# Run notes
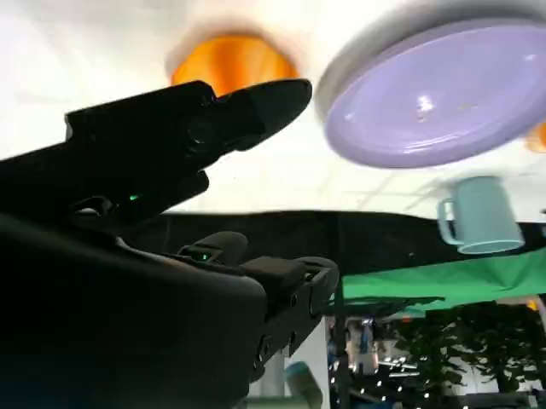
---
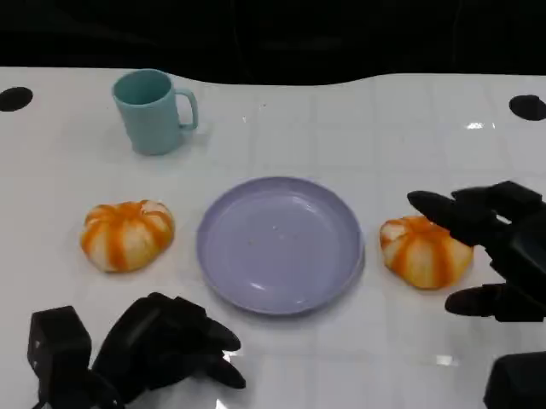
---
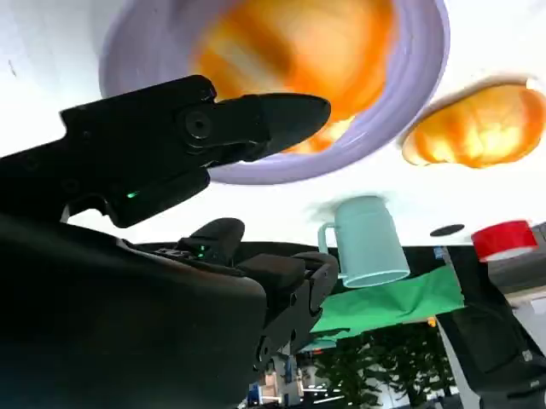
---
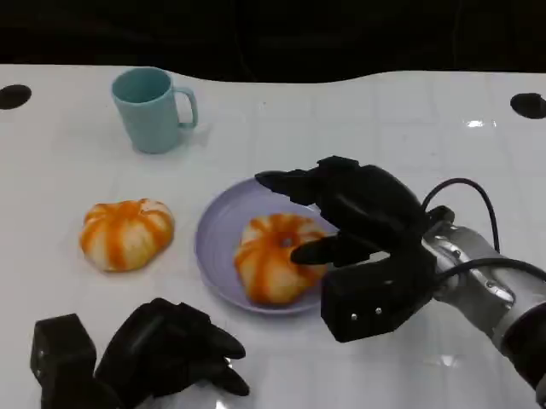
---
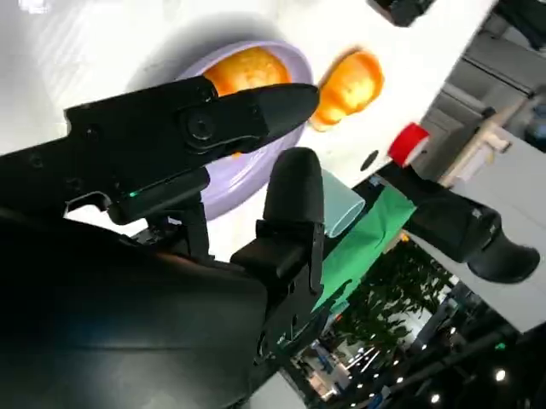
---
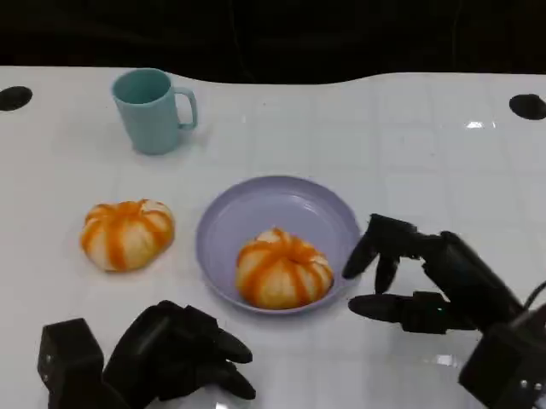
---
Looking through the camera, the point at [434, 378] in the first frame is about 4048 mm away.
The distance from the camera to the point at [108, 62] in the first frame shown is 256 mm.
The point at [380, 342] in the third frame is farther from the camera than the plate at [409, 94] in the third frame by 3895 mm.
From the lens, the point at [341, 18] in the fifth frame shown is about 325 mm away.
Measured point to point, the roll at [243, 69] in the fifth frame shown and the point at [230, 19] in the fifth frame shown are 37 mm apart.
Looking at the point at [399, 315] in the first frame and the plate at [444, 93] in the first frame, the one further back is the point at [399, 315] in the first frame.
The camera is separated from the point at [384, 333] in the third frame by 4150 mm.
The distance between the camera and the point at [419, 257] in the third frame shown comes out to 950 mm.
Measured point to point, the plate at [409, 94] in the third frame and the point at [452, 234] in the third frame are 458 mm apart.
